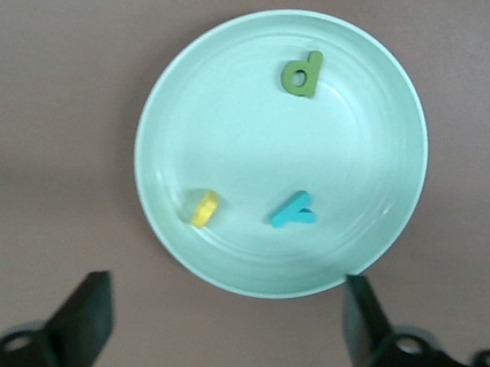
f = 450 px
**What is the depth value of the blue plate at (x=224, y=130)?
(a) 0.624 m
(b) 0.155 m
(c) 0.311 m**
(c) 0.311 m

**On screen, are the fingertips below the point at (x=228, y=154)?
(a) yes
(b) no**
(a) yes

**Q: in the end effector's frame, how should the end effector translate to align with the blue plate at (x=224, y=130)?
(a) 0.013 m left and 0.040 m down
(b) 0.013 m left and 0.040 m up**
(b) 0.013 m left and 0.040 m up

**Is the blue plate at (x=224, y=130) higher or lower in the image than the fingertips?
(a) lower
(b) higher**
(b) higher

